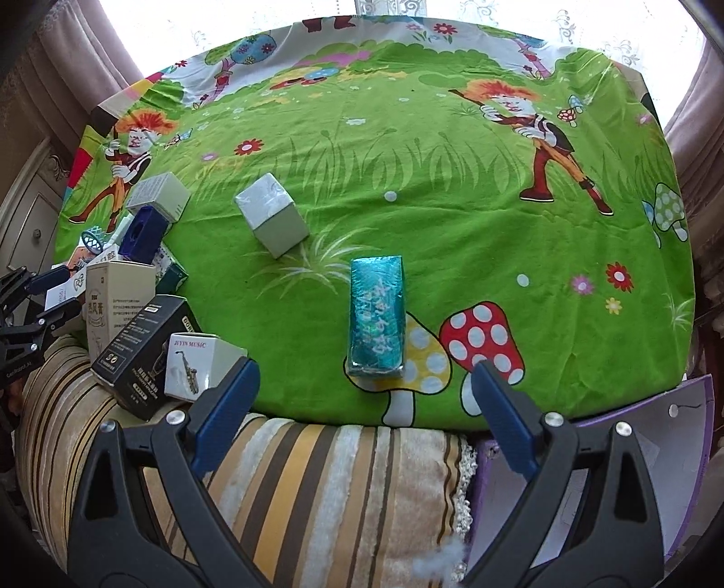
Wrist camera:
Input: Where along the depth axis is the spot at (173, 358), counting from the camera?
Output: 0.138 m
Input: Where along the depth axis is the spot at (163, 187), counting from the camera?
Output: 0.211 m
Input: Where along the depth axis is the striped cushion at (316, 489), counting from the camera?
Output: 0.099 m
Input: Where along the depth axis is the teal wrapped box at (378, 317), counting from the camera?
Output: 0.150 m
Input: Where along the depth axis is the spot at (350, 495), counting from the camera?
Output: 0.099 m
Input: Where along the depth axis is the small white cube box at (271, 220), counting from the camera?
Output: 0.170 m
